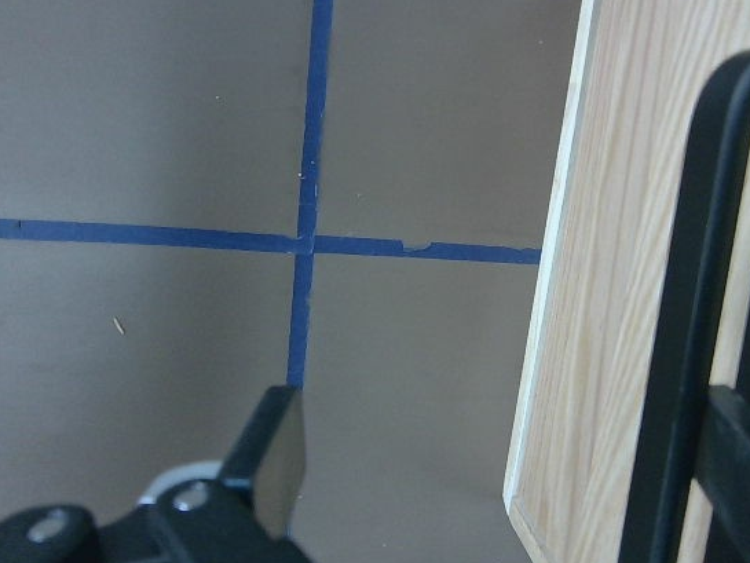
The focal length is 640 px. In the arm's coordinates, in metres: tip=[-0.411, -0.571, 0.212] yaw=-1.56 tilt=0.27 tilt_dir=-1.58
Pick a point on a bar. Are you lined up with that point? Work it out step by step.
Bar: at (706, 299)
Spot straight below the gripper: (376, 241)
Gap right in the image ≈ 0.037 m
Gap up in the image ≈ 0.032 m (as if seen from straight overhead; perspective puts the point's pixel below the landing spot)
Image right, in the arm's axes = (cos(yaw), sin(yaw)) = (cos(-1.56), sin(-1.56)) = (0.011, -1.000)
Image up, in the arm's axes = (-sin(yaw), cos(yaw)) = (1.000, 0.011)
Move = gap right · image right + gap up · image up = 0.037 · (0.011, -1.000) + 0.032 · (1.000, 0.011) = (0.032, -0.037) m
Goal = tip + move = (-0.411, -0.571) + (0.032, -0.037) = (-0.379, -0.608) m
Distance to move = √(0.032² + (-0.037)²) = 0.049 m
Lined up (within 0.02 m)? 0.049 ≥ 0.02, so no
